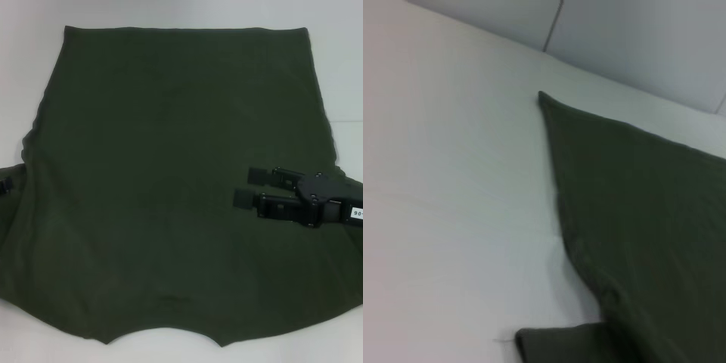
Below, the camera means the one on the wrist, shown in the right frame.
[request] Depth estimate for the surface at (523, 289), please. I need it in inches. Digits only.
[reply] 11.7
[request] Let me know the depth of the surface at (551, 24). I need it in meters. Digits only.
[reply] 0.831
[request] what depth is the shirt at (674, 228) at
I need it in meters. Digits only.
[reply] 0.451
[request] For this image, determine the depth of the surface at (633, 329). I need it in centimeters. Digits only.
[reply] 29.8
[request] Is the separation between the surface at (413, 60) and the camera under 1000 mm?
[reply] Yes.
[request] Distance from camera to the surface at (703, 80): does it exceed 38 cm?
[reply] Yes.
